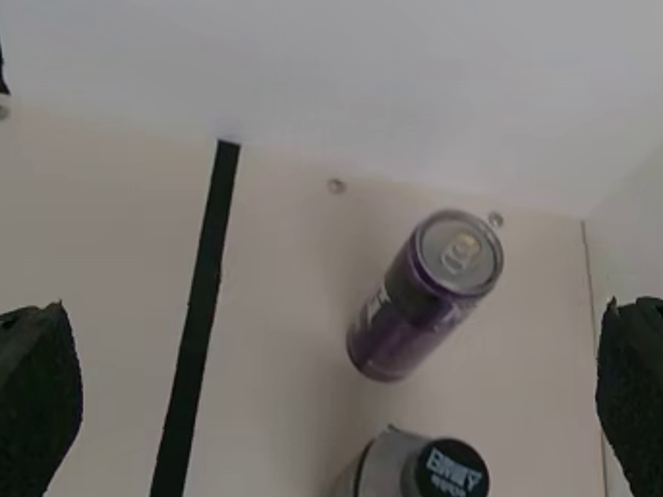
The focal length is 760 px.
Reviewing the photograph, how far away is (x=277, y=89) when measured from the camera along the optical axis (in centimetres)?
55.9

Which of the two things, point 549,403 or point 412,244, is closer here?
point 412,244

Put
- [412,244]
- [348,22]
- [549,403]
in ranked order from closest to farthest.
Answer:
[412,244], [348,22], [549,403]

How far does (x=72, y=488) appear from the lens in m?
0.47

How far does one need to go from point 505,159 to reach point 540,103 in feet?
0.22

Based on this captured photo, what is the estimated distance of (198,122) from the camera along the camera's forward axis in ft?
1.96

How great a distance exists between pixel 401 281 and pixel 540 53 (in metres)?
0.19

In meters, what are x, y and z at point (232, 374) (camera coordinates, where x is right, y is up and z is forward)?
(-0.066, -0.086, 0.523)

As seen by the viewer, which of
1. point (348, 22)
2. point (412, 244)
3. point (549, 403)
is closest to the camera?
point (412, 244)

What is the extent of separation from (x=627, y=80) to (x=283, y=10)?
0.24 m

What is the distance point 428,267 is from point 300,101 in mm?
201

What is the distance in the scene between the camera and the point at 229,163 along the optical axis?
0.60 m

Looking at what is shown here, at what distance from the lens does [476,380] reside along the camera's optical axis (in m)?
0.56

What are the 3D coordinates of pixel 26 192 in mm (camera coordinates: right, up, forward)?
(-213, 39, 552)

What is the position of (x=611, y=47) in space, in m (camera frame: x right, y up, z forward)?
(0.185, 0.133, 0.491)

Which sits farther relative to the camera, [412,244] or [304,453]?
[304,453]

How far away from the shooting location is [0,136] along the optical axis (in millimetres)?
569

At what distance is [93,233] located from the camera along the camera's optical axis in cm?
54.9

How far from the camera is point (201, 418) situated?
50.4 centimetres

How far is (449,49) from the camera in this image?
0.51 metres

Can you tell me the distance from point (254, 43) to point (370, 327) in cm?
20.6

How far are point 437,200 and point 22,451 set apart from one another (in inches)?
21.88
